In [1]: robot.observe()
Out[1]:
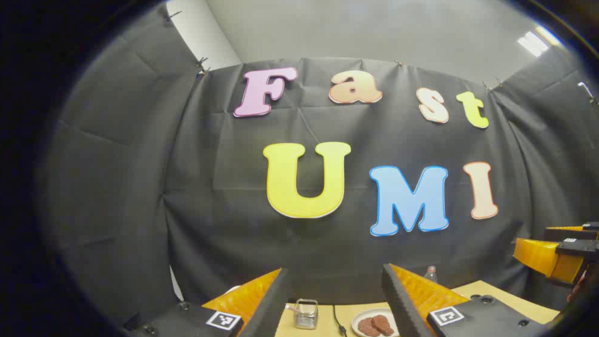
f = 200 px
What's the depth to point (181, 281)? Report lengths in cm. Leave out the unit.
71
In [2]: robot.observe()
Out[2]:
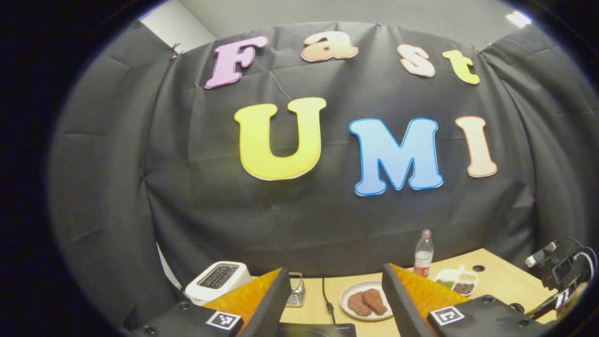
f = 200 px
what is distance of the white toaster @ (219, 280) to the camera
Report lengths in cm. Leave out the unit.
45
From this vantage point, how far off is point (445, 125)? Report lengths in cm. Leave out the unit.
65
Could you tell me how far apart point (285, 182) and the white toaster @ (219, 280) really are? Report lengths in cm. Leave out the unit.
45
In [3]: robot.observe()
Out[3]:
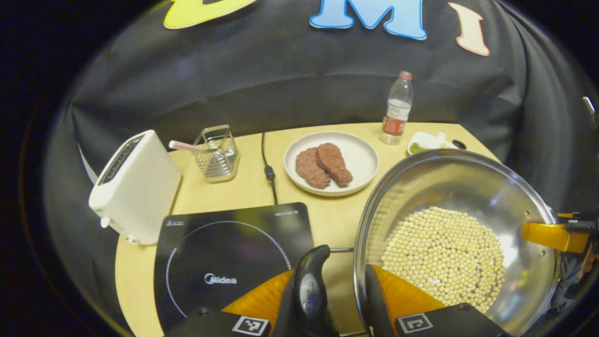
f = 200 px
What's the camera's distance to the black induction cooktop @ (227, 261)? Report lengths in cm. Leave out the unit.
24
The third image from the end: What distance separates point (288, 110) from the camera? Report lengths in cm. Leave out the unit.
94
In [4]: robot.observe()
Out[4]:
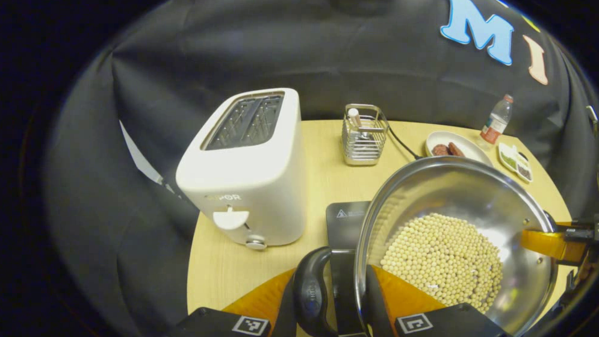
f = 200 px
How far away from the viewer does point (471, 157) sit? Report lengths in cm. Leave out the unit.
39
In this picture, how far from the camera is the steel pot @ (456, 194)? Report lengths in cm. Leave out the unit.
19
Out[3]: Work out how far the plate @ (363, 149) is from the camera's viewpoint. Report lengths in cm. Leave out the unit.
47
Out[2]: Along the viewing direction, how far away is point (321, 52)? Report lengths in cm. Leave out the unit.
81
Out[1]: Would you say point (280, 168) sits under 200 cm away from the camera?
yes
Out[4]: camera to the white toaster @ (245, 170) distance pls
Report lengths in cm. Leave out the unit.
17
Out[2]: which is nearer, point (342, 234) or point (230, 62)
point (342, 234)
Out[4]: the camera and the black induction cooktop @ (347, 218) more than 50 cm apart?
no
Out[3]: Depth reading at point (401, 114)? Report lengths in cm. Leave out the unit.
43
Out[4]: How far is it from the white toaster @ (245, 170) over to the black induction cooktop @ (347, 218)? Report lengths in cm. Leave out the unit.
16
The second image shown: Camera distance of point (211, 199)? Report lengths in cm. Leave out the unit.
73
